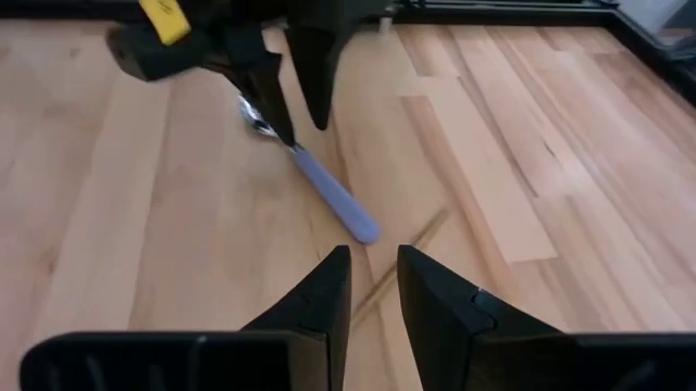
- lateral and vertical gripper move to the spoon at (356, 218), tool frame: Left 0.004 m / down 0.042 m
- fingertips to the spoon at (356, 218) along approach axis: 0.122 m
